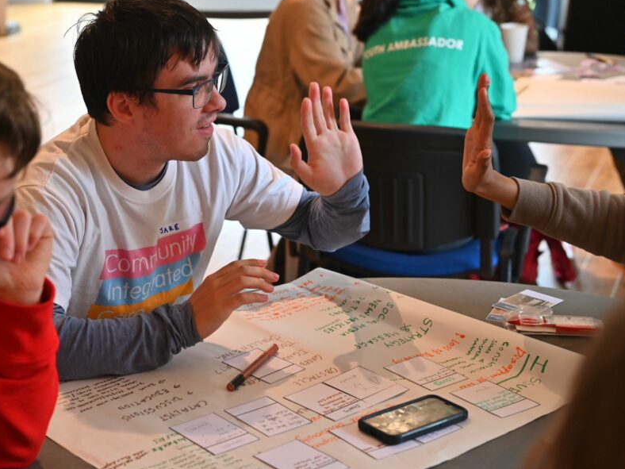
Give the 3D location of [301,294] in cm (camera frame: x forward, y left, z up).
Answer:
(164, 2, -10)

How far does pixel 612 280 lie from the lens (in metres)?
3.85

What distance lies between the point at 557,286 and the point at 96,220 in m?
2.52

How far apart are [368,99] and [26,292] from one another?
1.89 m

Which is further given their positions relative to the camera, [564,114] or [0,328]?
[564,114]

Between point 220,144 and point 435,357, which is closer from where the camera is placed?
point 435,357

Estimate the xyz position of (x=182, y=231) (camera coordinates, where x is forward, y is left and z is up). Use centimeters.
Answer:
(168, 23, 1)

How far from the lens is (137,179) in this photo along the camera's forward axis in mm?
1641

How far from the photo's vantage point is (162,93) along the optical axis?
65.3 inches

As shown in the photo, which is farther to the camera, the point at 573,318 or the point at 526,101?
the point at 526,101

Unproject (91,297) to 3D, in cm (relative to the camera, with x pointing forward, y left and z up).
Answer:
(158, 37, -11)

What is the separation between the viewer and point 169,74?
1.66 m

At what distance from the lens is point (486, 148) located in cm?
170

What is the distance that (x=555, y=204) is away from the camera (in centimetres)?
171

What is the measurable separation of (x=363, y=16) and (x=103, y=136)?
4.71ft

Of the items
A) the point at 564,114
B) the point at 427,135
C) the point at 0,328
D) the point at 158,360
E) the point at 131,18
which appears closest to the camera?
the point at 0,328

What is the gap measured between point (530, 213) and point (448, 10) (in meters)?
1.14

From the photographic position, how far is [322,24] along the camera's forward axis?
10.4ft

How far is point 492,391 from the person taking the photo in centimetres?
132

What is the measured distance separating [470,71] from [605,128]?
0.41 metres

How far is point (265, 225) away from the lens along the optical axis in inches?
74.5

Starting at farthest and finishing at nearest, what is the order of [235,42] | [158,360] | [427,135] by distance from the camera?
[235,42] → [427,135] → [158,360]

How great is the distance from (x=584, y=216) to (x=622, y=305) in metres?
1.18
